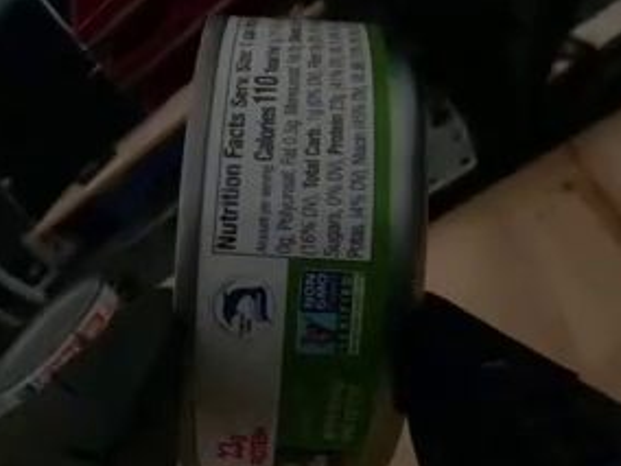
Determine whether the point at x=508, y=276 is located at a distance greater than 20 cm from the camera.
Yes.

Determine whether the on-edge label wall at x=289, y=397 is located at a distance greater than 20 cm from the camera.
No.

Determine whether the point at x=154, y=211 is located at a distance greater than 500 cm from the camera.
No.

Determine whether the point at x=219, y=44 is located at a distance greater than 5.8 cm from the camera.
Yes.

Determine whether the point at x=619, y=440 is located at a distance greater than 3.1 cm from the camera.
Yes.

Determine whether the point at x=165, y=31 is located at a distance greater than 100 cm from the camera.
Yes.

